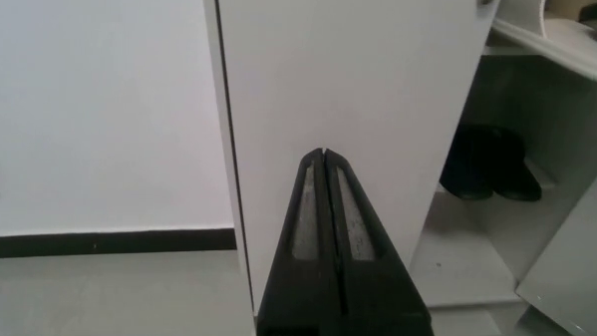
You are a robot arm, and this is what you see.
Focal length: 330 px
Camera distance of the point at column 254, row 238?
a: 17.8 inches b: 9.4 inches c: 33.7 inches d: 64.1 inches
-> a
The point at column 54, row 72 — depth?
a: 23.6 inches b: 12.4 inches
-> a
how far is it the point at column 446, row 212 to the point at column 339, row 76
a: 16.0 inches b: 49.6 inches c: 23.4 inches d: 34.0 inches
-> c
